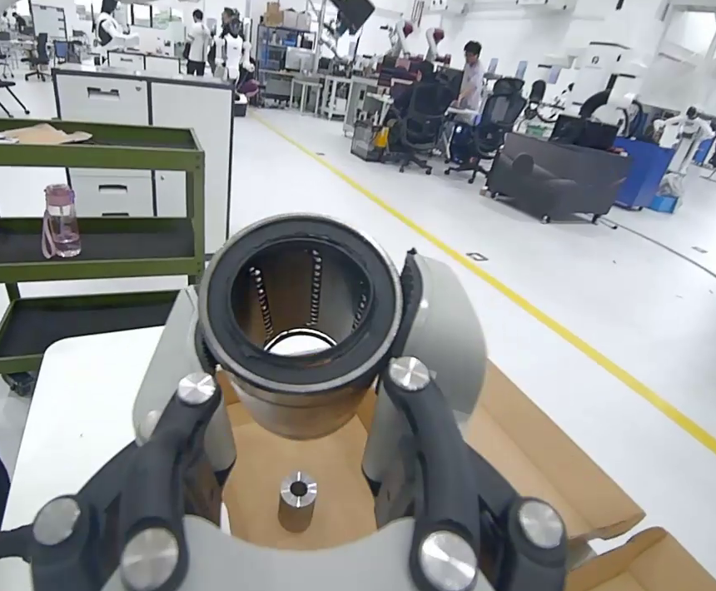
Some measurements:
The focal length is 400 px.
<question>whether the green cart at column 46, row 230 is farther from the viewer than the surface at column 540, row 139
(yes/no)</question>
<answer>No</answer>
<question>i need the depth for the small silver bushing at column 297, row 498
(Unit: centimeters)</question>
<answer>~39.0 cm</answer>
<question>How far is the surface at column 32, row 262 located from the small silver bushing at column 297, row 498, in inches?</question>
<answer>~43.0 in</answer>
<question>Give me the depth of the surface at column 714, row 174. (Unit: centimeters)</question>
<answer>~482.4 cm</answer>
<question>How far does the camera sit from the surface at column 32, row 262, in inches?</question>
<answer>~39.6 in</answer>
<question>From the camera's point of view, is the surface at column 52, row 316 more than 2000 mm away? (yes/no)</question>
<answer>No</answer>
